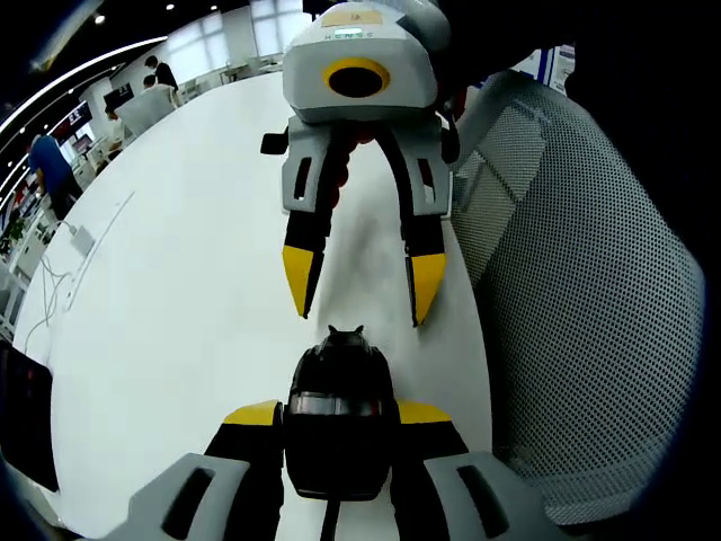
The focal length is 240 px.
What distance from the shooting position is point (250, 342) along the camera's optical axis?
178mm

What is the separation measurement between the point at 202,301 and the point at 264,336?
0.077 metres

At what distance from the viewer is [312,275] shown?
158 mm

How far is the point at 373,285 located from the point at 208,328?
0.149 meters

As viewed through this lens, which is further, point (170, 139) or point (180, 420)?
point (170, 139)

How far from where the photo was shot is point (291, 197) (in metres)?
0.137

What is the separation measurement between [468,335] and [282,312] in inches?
6.09

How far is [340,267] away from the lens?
0.214 meters

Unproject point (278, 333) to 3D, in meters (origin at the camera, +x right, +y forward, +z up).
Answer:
(-0.054, 0.182, -0.039)

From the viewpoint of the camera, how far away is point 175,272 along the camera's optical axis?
0.706ft

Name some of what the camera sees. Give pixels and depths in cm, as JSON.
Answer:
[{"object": "tape measure", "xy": [337, 424], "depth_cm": 7.4}]

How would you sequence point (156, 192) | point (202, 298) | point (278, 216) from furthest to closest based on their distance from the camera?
point (156, 192) > point (278, 216) > point (202, 298)

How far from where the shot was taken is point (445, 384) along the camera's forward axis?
0.158 m

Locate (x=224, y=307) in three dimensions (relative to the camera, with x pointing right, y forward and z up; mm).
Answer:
(-109, 194, -21)

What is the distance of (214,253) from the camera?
0.227m

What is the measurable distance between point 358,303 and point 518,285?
0.147 metres

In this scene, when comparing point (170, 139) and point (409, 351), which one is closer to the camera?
point (409, 351)

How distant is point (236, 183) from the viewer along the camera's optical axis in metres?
0.295
